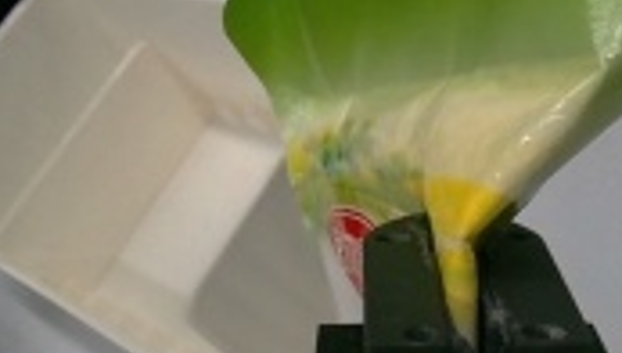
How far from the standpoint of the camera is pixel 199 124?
0.442 metres

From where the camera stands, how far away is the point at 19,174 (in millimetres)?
442

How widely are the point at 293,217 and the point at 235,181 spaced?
14.3 cm

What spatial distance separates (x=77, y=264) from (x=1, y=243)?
39 millimetres

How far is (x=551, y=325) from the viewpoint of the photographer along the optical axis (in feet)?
0.254

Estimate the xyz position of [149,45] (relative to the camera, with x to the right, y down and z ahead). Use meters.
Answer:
(-0.080, -0.065, 0.414)

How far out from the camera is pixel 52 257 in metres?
0.403

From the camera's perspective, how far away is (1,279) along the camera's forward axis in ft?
1.623

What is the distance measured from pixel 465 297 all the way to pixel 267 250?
184 mm

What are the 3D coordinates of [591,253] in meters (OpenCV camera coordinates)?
(0.107, 0.029, 0.287)

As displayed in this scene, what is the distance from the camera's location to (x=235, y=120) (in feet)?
1.406

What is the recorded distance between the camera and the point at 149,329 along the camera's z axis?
0.381 m

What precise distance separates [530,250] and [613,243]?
20.7cm

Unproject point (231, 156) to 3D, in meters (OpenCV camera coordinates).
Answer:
(-0.041, -0.010, 0.427)

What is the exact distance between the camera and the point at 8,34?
433 millimetres

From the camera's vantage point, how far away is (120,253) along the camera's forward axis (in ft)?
1.394
